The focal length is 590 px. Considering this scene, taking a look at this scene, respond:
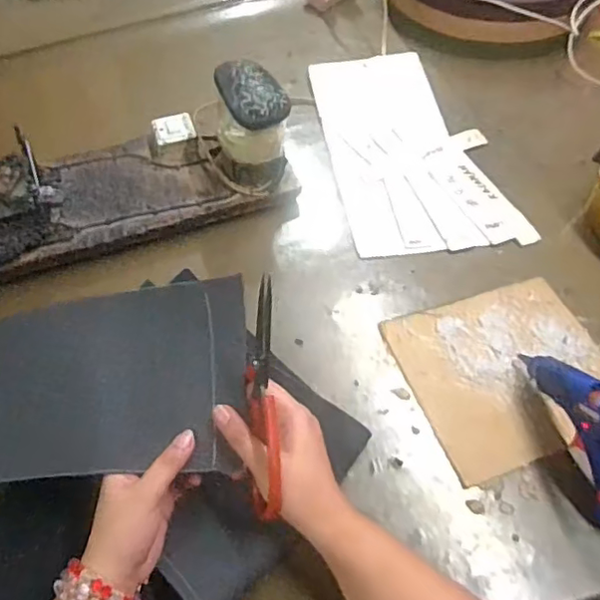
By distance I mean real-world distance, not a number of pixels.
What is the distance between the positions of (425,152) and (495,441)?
343mm

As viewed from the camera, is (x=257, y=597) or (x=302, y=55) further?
(x=302, y=55)

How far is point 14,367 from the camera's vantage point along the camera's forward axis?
48.9 cm

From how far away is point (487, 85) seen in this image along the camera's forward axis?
79.2 centimetres

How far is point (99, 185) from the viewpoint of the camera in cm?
63.3

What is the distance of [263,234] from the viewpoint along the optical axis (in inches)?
25.57

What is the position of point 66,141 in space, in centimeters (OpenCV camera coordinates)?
(-31.1, -21.0, 73.2)

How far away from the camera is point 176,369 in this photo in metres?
0.455

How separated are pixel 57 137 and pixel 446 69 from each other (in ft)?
1.681

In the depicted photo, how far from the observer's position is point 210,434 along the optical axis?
17.25 inches

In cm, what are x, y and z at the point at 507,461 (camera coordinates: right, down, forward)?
(16.3, 13.2, 51.6)

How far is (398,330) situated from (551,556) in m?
0.215

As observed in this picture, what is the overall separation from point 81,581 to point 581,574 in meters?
0.365

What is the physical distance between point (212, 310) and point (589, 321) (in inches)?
14.22

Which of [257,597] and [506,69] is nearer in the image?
[257,597]

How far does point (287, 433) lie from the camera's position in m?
0.431

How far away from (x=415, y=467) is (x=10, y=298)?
0.402 metres

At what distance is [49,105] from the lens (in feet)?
2.468

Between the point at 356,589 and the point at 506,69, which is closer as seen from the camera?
the point at 356,589

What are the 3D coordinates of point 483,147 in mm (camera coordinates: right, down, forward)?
(204, -178, 724)

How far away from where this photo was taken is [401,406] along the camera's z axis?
541 millimetres
